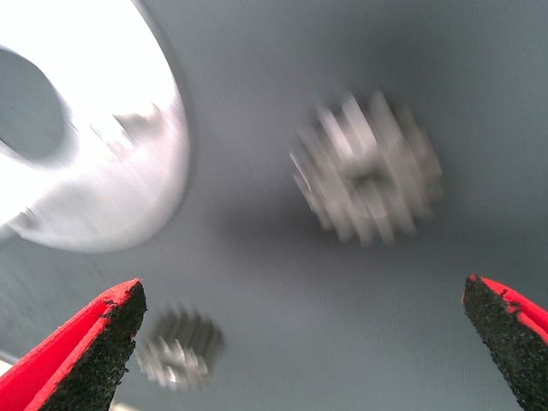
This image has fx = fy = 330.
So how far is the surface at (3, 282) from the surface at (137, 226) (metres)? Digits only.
0.122

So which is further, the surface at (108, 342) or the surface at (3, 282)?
surface at (3, 282)

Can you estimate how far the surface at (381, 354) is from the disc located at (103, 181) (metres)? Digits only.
0.167

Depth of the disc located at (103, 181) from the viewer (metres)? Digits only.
0.136

